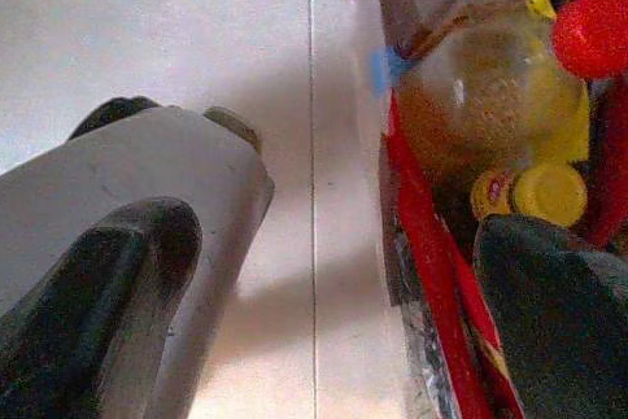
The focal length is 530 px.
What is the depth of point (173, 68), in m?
0.571
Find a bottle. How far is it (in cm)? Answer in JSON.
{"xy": [546, 191], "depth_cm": 22.1}
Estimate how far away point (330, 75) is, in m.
0.584
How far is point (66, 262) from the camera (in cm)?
7.3
